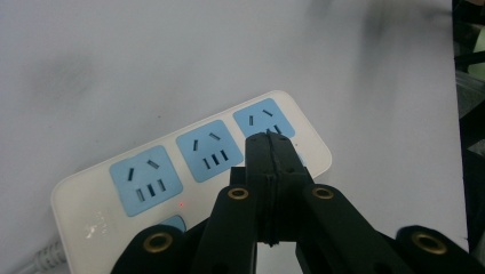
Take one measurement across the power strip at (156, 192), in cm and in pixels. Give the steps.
Real size ~ 16.5 cm
Endpoints: (61, 237), (309, 122)
Size in the image = sqrt((309 - 61)**2 + (237 - 122)**2) = 273 px
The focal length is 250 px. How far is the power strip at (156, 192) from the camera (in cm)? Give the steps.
Depth = focal length * real size / size in the image = 250 * 16.5 / 273 = 15.1 cm
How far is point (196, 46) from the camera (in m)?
0.233
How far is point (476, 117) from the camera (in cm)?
39.4
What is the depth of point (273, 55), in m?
0.240
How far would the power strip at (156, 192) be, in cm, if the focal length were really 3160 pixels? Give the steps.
Depth = focal length * real size / size in the image = 3160 * 16.5 / 273 = 191.0 cm
